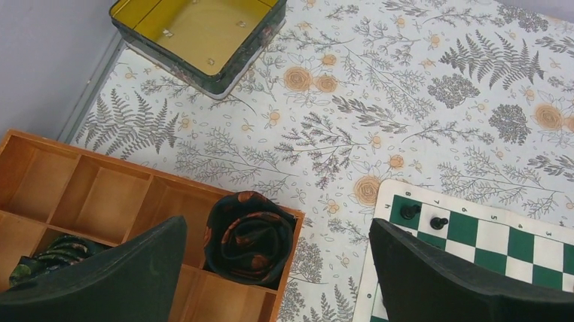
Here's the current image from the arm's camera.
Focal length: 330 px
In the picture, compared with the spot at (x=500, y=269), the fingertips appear higher.
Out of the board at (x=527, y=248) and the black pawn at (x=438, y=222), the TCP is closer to the black pawn.
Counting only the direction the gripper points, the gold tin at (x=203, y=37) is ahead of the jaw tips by 14.6 inches.
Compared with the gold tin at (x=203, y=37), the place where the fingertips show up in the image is lower.
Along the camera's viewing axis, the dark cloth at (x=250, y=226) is 13.2 inches out.
